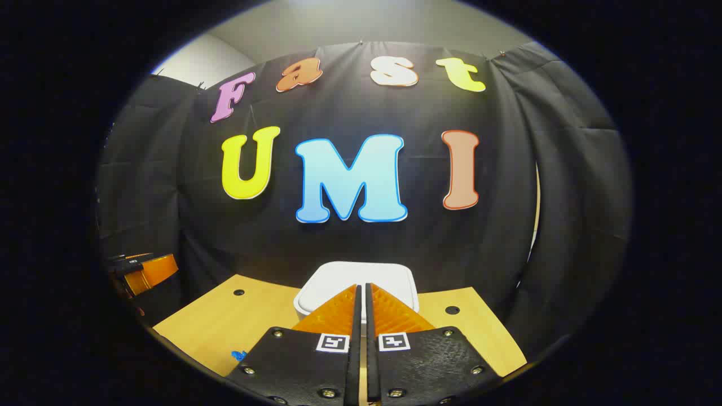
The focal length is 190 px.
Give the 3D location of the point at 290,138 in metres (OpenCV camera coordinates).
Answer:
(-0.249, -0.274, 0.555)

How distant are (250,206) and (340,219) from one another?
0.36 meters

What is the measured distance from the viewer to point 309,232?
0.58 m

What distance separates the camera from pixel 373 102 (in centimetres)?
51.6

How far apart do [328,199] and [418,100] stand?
495 millimetres

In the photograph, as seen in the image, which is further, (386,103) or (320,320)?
(386,103)

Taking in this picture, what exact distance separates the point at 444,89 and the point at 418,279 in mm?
802

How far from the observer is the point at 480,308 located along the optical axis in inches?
17.37

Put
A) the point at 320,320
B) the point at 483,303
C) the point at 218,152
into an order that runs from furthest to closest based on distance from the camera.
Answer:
the point at 218,152 > the point at 483,303 > the point at 320,320

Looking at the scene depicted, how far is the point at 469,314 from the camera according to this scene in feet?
1.41

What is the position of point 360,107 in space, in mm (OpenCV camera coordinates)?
(-5, -381, 523)

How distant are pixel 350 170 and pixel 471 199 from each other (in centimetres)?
41.5

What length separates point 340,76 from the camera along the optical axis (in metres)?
0.52

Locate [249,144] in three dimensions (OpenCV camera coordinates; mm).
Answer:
(-442, -283, 570)

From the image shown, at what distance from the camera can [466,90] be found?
1.525ft

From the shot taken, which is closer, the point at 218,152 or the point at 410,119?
the point at 410,119

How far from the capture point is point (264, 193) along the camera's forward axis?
22.94 inches

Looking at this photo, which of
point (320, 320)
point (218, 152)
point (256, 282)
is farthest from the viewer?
point (256, 282)

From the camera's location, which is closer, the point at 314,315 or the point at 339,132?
the point at 314,315

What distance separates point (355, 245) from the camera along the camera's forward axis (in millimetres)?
571

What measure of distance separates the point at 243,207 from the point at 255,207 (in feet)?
0.22

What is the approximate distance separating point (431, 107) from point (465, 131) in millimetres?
144

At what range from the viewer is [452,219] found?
546 mm
